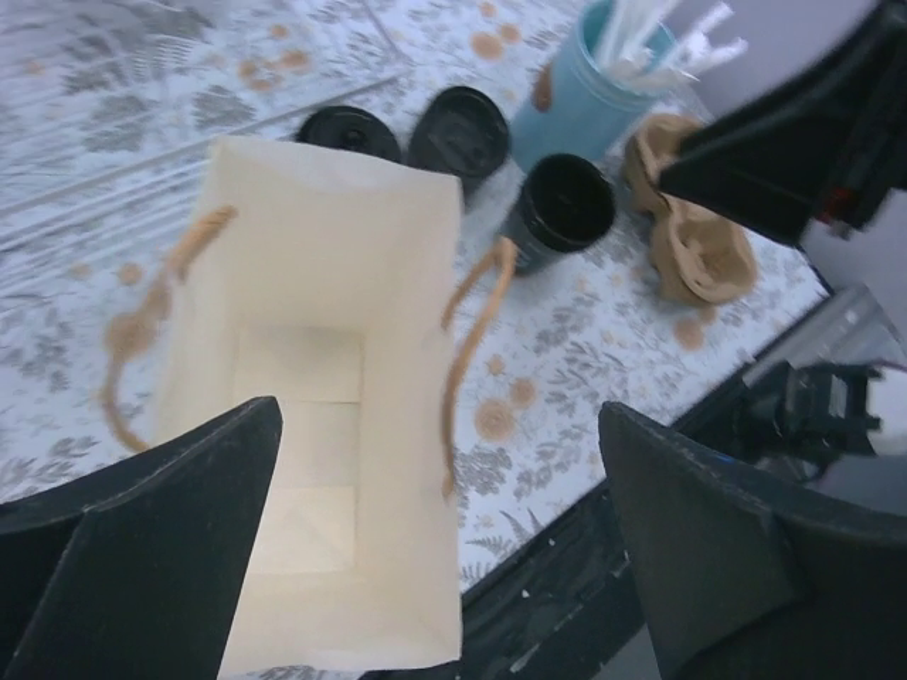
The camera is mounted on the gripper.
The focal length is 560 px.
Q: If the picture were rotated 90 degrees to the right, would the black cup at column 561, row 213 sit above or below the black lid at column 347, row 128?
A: below
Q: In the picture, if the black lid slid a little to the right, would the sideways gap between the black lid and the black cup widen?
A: no
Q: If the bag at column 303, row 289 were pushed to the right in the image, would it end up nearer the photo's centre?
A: yes
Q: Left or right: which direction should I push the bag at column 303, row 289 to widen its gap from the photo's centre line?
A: left
